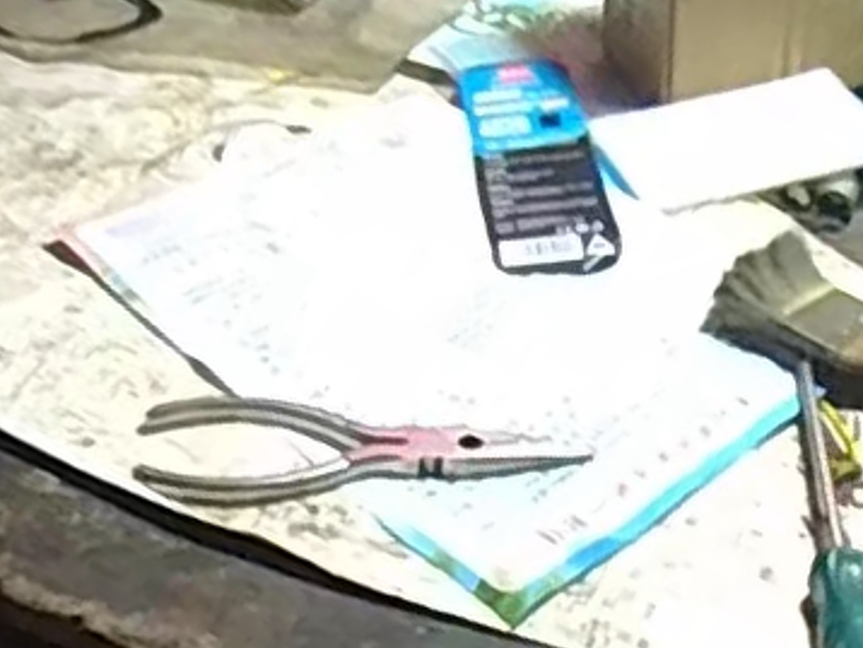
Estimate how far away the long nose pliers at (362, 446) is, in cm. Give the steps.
Opposite edges: (136, 466), (585, 463)
Physical size across the view ≈ 16.1 cm
Size in the image = √((585 − 136)² + (466 − 463)²) = 449 px
Focal length ≈ 1370 px
Distance = focal length × physical size / size in the image = 1370 × 16.1 / 449 = 49.1 cm
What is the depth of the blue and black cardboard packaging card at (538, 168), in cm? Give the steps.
Opposite edges: (512, 62), (563, 276)
Physical size across the view ≈ 10.6 cm
Size in the image = √((563 − 512)² + (276 − 62)²) = 220 px
Distance = focal length × physical size / size in the image = 1370 × 10.6 / 220 = 66.0 cm
